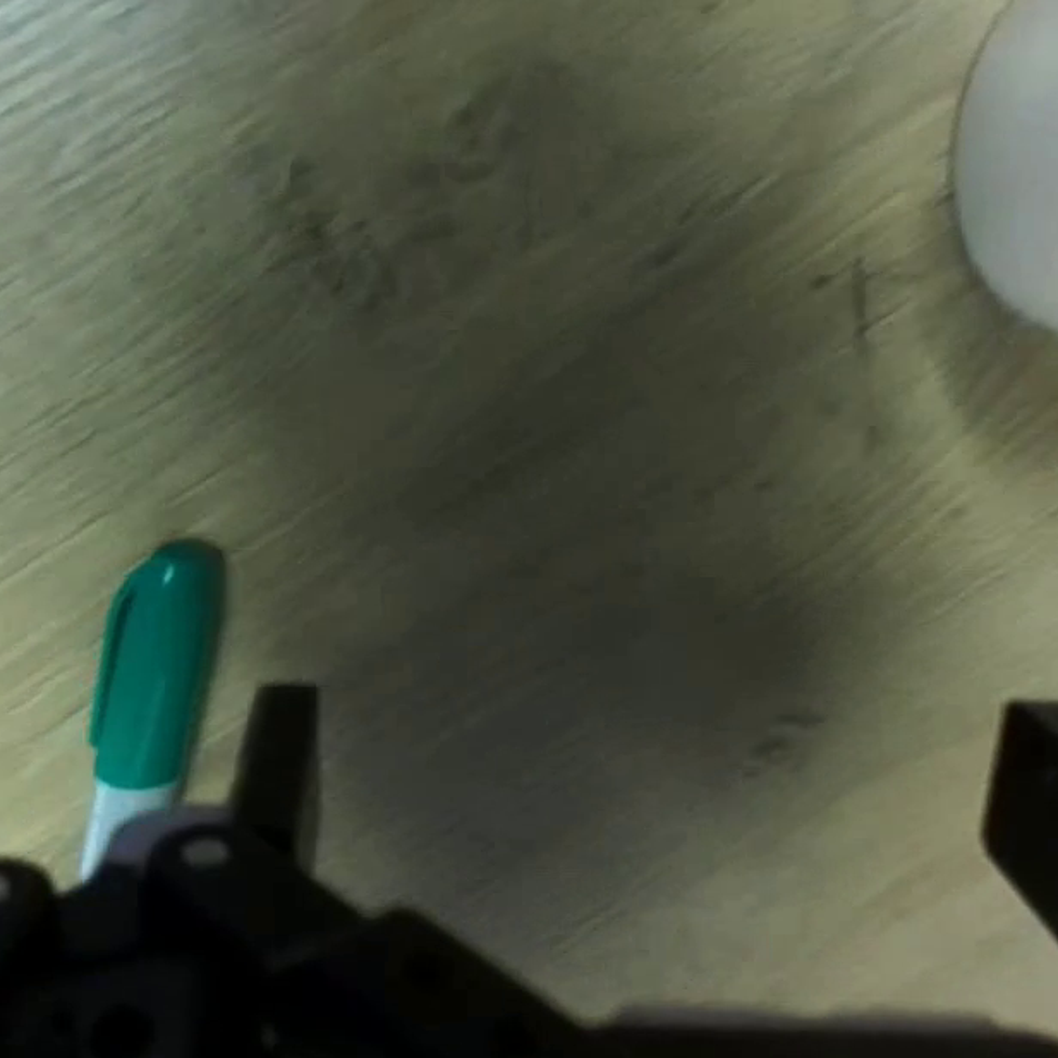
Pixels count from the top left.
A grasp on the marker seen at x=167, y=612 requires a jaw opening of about 2.3 centimetres.
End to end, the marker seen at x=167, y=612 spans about 6.1 centimetres.
